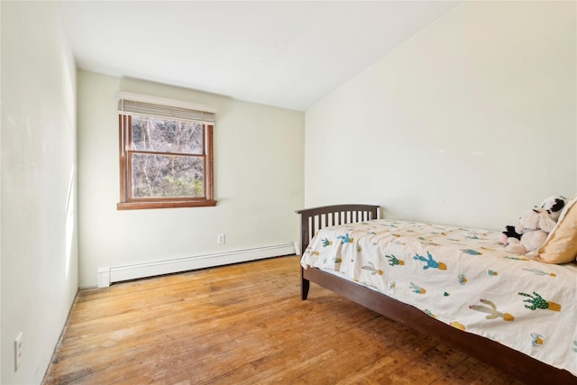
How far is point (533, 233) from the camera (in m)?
1.14
